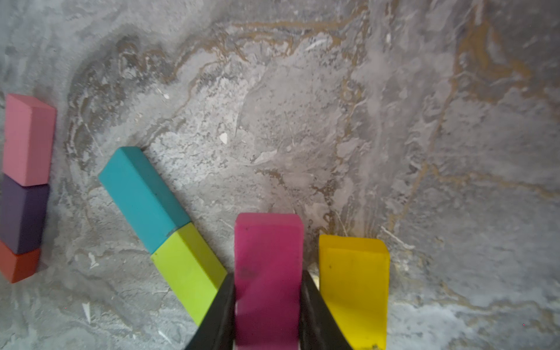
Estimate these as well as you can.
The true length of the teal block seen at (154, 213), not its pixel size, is 5.9 centimetres.
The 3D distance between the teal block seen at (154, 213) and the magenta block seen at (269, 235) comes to 8.0 centimetres.
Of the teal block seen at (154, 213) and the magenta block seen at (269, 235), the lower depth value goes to the magenta block.
